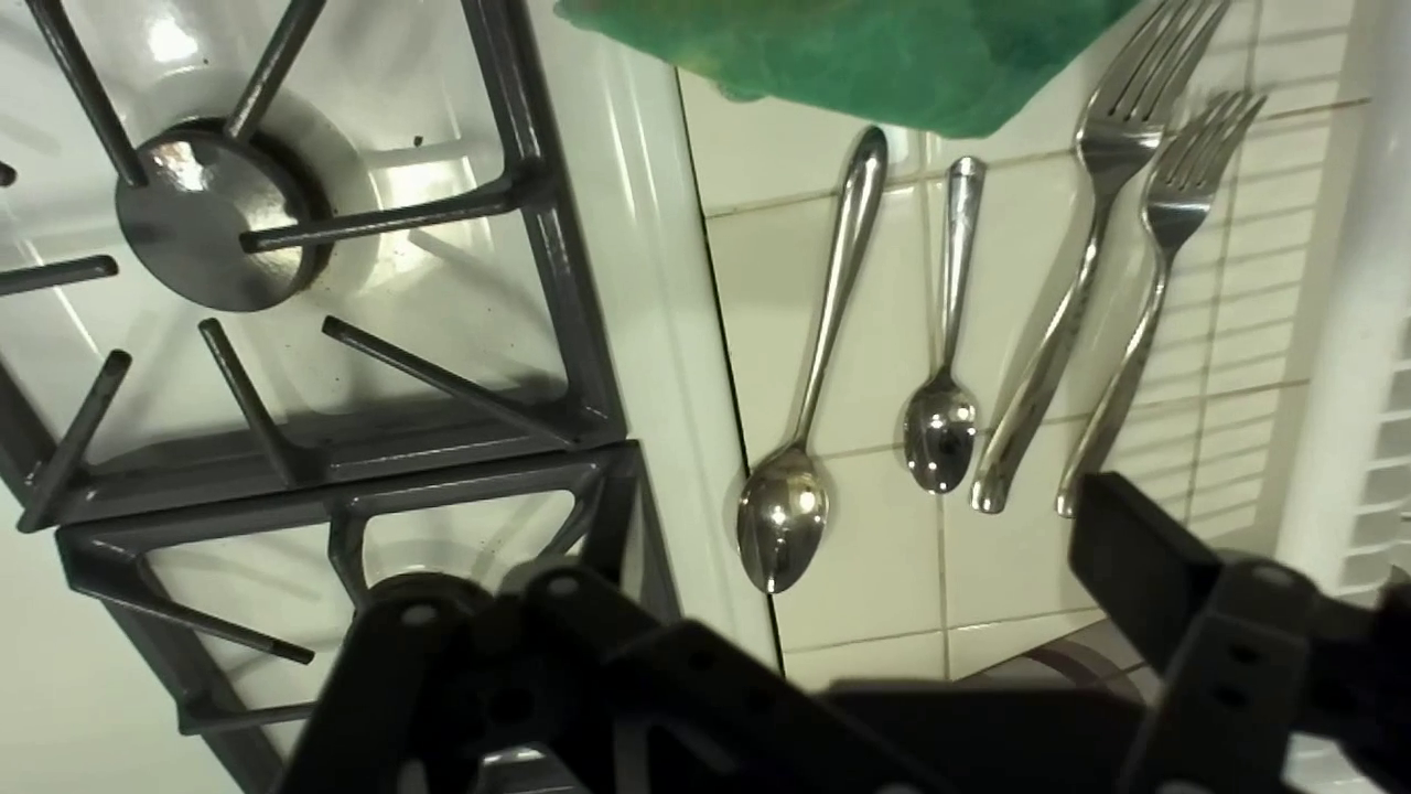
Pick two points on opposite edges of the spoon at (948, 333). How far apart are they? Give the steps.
Real span ≈ 13.2 cm
Edges: (933, 491), (966, 158)
Span in the image = √((966 - 933)² + (491 - 158)²) = 335 px
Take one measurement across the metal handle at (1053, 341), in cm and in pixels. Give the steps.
Real span ≈ 13.6 cm
Edges: (979, 511), (1111, 212)
Span in the image = √((1111 - 979)² + (511 - 212)²) = 327 px
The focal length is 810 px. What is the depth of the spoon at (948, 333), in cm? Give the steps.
Depth = focal length × real span / span in the image = 810 × 13.2 / 335 = 31.9 cm
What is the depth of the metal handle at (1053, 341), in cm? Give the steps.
Depth = focal length × real span / span in the image = 810 × 13.6 / 327 = 33.7 cm
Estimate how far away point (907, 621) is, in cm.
40.2
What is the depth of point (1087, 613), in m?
0.40
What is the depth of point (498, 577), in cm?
41.9
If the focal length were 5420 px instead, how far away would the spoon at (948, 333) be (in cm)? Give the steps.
Depth = focal length × real span / span in the image = 5420 × 13.2 / 335 = 213.6 cm
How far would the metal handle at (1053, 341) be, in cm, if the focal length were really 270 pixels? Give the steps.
Depth = focal length × real span / span in the image = 270 × 13.6 / 327 = 11.2 cm
